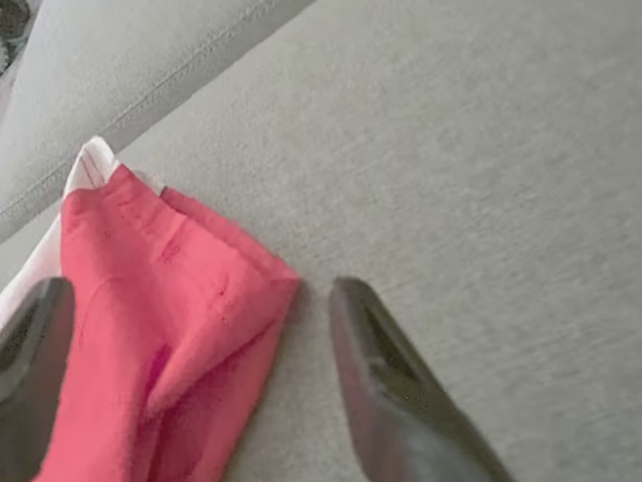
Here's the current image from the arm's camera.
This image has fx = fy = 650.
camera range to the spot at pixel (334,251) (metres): 0.225
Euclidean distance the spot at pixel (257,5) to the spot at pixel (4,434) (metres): 0.506
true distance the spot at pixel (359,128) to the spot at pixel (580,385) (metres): 0.134
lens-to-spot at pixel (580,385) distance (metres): 0.161
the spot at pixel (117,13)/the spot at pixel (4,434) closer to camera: spot at pixel (4,434)
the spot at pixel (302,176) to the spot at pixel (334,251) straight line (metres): 0.047
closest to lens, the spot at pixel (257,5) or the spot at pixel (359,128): spot at pixel (359,128)
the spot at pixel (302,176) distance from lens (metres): 0.260
